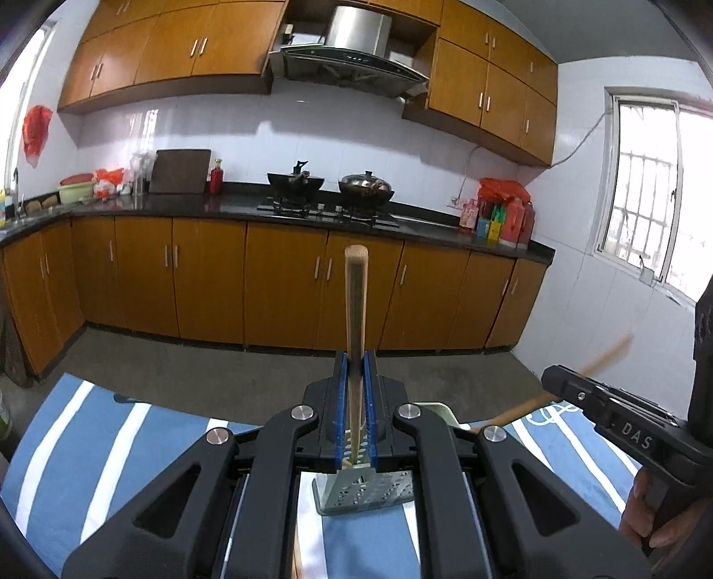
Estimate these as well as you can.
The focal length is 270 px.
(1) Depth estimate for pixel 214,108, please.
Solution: The range from the camera to pixel 214,108 is 133.6 cm.
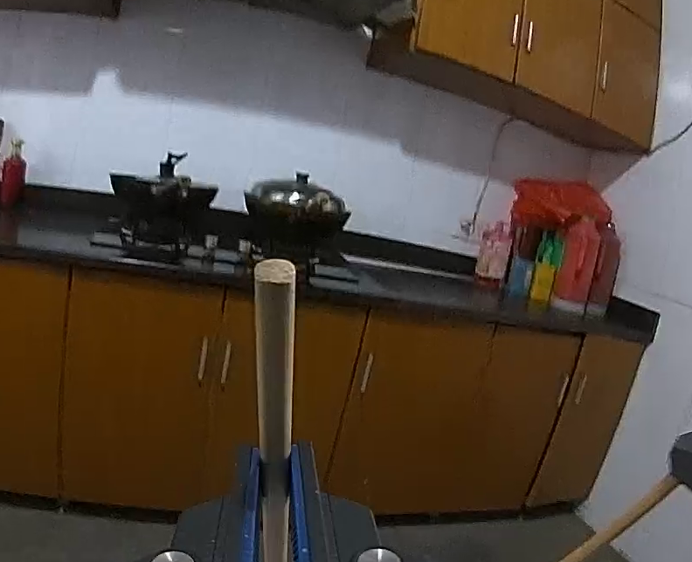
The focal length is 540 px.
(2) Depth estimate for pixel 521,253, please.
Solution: The range from the camera to pixel 521,253 is 210.1 cm.
